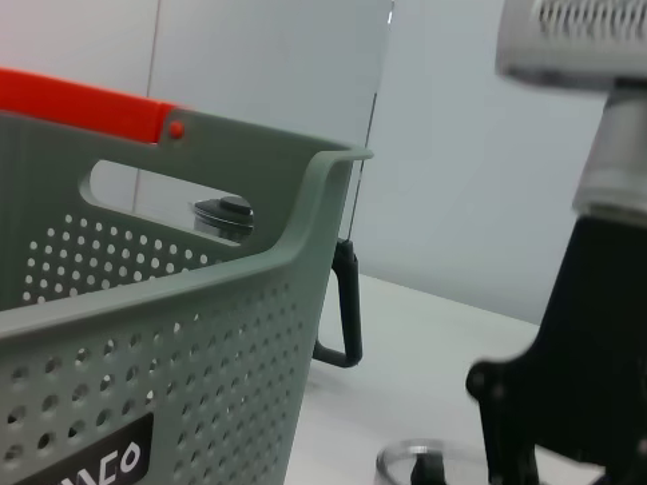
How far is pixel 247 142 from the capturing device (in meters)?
0.40

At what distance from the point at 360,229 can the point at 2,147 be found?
55.8cm

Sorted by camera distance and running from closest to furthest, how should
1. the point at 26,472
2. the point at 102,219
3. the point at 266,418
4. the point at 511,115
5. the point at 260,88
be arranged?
1. the point at 26,472
2. the point at 266,418
3. the point at 102,219
4. the point at 260,88
5. the point at 511,115

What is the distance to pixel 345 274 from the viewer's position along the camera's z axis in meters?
0.56

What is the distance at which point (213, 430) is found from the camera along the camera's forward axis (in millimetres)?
285

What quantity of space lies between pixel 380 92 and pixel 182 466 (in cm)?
71.2

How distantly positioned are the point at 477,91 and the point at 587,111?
0.12 metres

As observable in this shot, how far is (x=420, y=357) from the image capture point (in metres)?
0.69

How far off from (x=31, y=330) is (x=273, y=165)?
0.710 feet

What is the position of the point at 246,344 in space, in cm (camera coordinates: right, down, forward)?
(-2.8, 3.7, 29.2)

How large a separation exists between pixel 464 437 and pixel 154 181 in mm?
301

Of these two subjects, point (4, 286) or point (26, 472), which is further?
point (4, 286)

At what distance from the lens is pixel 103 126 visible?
43.7 centimetres

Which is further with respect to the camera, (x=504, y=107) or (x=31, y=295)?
(x=504, y=107)

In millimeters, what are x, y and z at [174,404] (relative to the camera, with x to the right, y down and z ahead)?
(-47, 51, 256)

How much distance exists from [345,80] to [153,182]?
12.65 inches

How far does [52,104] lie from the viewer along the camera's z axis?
0.45 meters

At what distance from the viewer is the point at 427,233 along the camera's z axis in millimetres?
930

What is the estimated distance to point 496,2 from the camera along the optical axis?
0.87m

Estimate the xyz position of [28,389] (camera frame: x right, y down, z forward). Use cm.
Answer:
(-7.2, 3.6, 19.8)

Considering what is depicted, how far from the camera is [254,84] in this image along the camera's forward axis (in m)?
0.72

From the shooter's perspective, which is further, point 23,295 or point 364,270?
point 364,270

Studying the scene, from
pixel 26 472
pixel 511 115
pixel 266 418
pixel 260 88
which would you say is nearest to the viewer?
pixel 26 472
